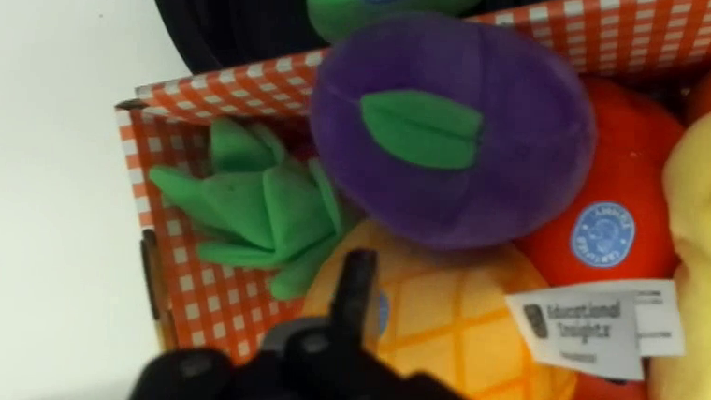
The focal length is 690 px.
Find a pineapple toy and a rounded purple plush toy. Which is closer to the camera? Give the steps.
Pineapple toy: pixel (447, 326), depth ≈ 19.9 cm
Rounded purple plush toy: pixel (451, 122), depth ≈ 17.4 cm
Compare the depths: 17.4 < 19.9
Closer to the camera: rounded purple plush toy
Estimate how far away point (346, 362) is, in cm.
11.0
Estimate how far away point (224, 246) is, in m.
0.250
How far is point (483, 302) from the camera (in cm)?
20.3
